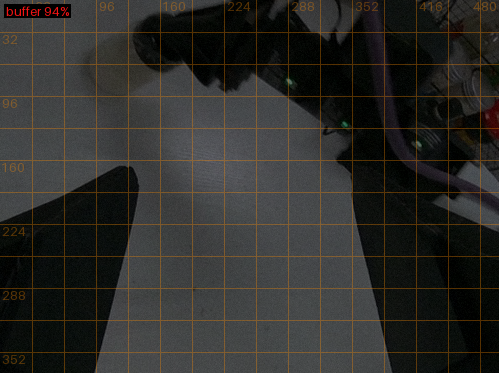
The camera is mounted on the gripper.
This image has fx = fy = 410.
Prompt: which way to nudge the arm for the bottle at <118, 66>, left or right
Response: Left

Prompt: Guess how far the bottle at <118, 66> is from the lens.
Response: 44.6 cm

